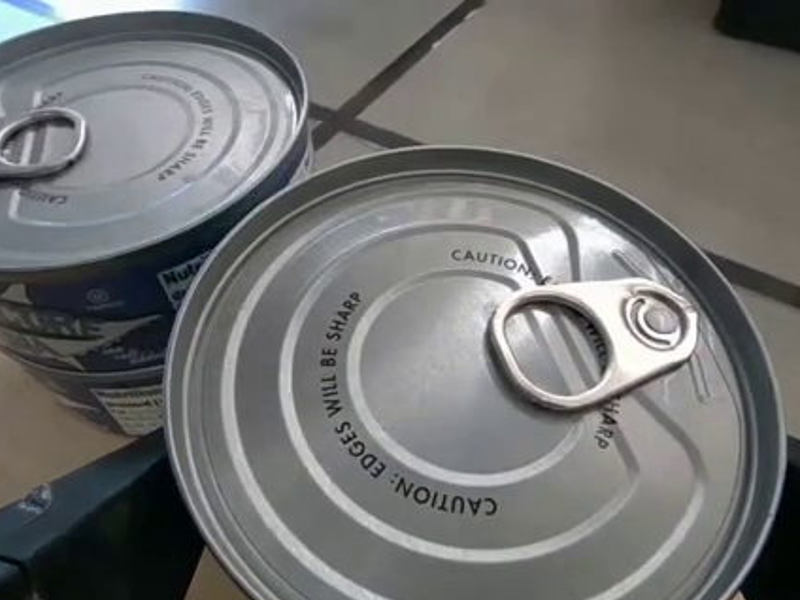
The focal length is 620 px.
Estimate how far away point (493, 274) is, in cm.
9.5
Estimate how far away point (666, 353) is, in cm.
8.8
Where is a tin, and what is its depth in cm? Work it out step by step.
Pixel: (474, 416)
Endpoints: (166, 413), (780, 413)
Size in the image = 780 - 166 = 614 px
Actual size ~ 8.5 cm
Distance = focal length * actual size / size in the image = 620 * 8.5 / 614 = 8.6 cm
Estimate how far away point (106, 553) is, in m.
0.072
